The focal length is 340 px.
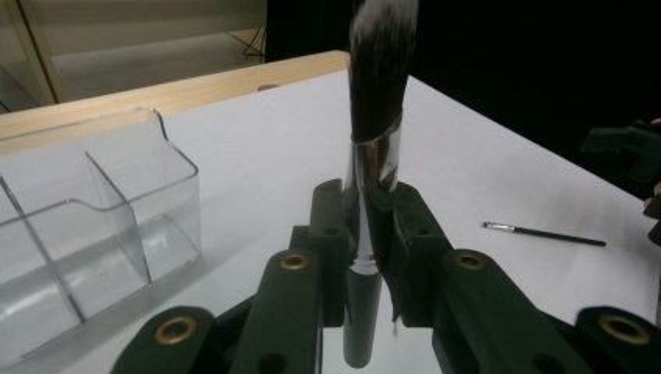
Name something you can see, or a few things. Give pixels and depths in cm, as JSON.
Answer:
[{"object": "fat brush", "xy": [373, 156], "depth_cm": 7.7}]

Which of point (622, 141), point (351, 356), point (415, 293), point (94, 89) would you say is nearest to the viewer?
point (415, 293)

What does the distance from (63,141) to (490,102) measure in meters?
1.057

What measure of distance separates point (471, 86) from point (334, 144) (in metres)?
0.800

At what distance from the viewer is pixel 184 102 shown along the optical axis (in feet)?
1.465

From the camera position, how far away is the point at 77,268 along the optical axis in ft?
0.593

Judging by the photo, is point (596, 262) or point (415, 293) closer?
point (415, 293)

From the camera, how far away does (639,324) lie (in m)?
0.057

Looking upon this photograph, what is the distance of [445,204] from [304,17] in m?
1.267

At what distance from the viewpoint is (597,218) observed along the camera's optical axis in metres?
0.416

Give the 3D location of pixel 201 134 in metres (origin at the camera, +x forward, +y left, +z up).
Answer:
(0.370, 0.142, 0.058)

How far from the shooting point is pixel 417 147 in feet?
1.469

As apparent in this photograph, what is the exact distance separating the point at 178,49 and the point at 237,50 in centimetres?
32.5

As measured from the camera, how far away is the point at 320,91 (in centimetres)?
50.6

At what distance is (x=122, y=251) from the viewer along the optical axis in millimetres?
197

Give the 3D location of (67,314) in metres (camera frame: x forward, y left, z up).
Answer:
(0.195, 0.153, -0.074)

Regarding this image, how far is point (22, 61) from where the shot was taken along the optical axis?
1164 millimetres

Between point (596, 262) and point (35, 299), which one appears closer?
point (35, 299)
